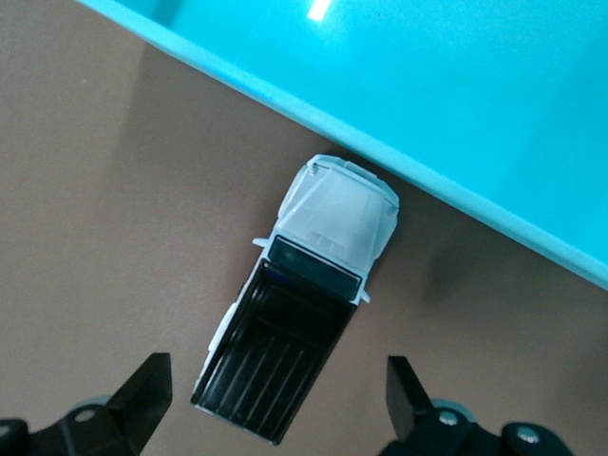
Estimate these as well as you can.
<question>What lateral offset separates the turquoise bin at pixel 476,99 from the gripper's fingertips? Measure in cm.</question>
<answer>I'd say 9.5 centimeters right.</answer>
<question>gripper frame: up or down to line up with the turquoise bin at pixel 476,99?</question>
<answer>It's up.</answer>
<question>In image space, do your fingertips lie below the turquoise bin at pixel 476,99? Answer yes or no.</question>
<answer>Yes.</answer>
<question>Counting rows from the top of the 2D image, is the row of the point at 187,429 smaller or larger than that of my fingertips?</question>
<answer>The row number is larger for the point at 187,429.</answer>
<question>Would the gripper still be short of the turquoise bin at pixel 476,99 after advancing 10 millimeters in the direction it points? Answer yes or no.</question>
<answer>Yes.</answer>
